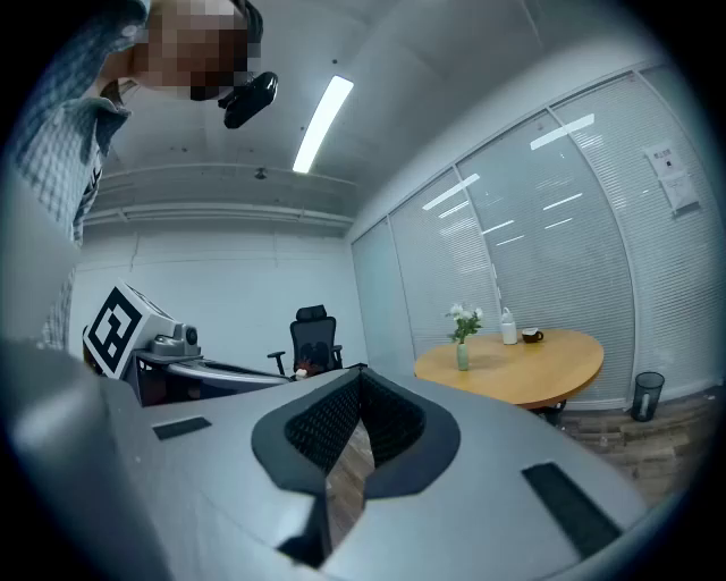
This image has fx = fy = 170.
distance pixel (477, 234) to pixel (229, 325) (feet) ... 10.4
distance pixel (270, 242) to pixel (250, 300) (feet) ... 3.3
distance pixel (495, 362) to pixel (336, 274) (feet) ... 8.8
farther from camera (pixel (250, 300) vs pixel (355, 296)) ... pixel (355, 296)
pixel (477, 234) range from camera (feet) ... 4.4
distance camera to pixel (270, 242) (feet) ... 8.5
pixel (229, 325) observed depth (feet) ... 6.7
